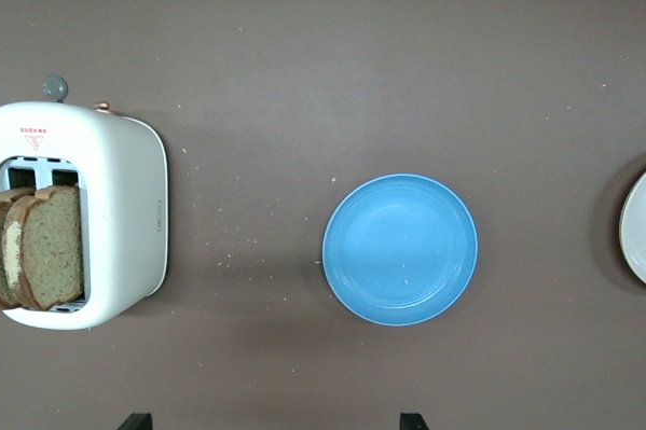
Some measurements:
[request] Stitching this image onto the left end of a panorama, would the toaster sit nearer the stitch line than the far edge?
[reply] no
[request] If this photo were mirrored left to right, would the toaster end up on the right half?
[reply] yes
